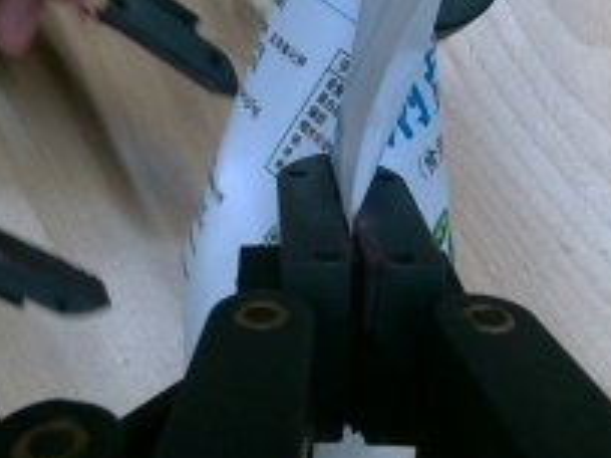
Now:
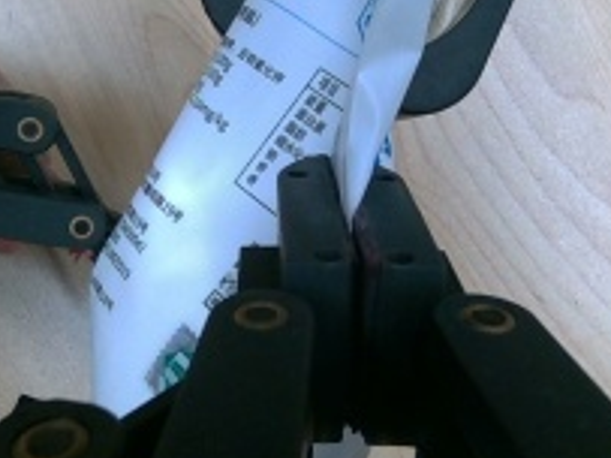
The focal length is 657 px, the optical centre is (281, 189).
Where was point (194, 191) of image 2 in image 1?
moved
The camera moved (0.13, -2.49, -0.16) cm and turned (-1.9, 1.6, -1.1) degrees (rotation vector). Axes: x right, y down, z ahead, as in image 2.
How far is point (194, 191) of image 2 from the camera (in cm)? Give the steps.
Same point in image 1: it moved, so can't triangulate
Depth: about 12.6 cm
